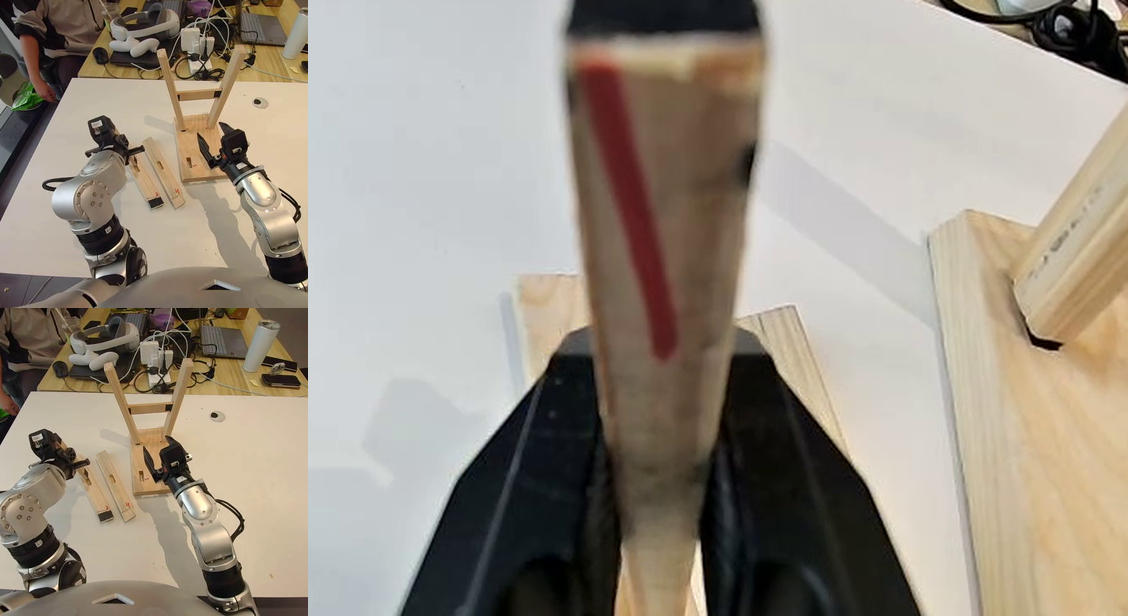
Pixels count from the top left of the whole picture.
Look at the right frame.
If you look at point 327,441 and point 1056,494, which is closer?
point 327,441

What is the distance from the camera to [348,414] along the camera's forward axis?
5.97 inches

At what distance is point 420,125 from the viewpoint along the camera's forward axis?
21.2 cm

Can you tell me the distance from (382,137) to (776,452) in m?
0.222

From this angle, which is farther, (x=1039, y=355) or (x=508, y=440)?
(x=1039, y=355)

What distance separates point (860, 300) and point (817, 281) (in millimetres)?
21

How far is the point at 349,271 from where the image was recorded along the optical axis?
17.3cm

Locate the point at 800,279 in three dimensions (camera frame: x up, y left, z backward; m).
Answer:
(0.013, -0.036, -0.233)

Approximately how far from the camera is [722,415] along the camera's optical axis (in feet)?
0.211

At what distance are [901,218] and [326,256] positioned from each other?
0.833 ft

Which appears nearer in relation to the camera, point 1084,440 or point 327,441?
point 327,441

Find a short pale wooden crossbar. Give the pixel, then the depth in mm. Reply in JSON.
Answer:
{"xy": [664, 169], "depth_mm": 37}

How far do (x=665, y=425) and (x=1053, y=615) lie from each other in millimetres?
175

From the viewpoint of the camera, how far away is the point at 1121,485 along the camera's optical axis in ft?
0.656

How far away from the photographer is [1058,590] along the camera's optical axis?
0.172 metres

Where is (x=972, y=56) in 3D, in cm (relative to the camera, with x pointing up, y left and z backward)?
(17.0, -17.1, -37.5)

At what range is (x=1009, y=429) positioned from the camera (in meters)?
0.197

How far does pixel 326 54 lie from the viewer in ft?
0.704
